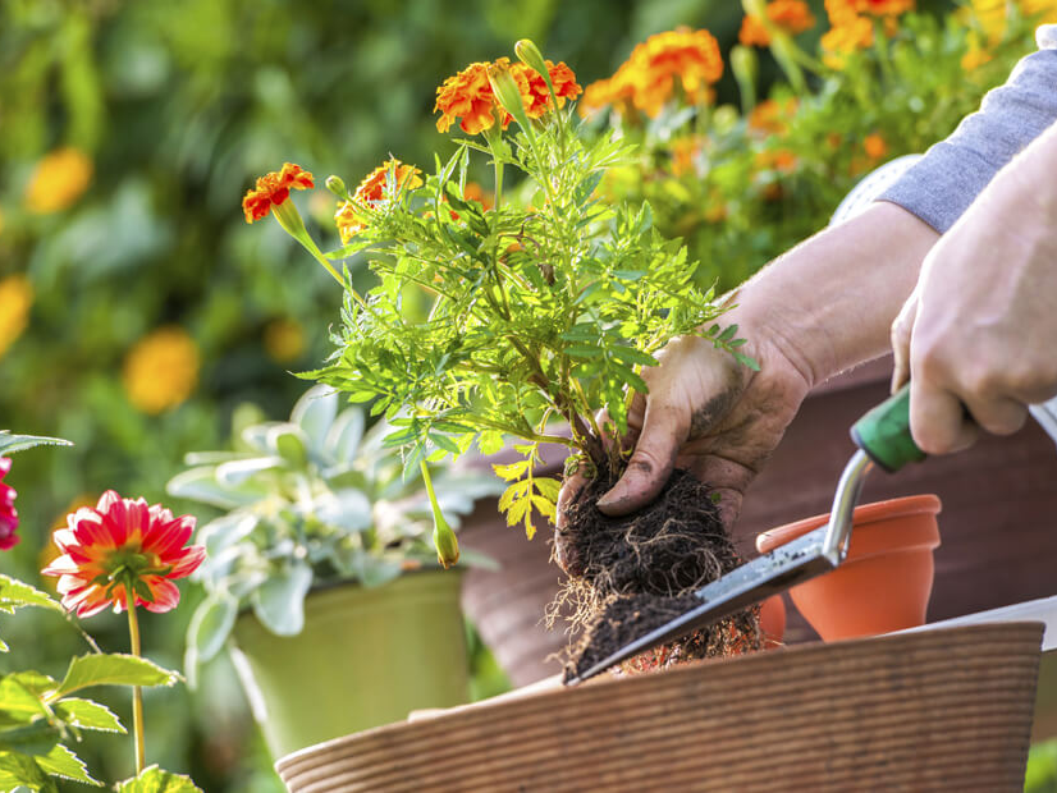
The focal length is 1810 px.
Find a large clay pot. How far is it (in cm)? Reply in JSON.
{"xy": [797, 486], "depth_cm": 110.9}
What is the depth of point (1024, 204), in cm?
73.7
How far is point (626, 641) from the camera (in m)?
0.768
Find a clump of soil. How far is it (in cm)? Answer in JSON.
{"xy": [646, 576], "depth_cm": 85.2}
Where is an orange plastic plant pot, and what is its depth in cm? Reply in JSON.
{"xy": [870, 569], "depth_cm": 90.4}
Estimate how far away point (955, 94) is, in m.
1.293
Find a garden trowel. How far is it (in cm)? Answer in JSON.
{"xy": [799, 554], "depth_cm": 76.6}
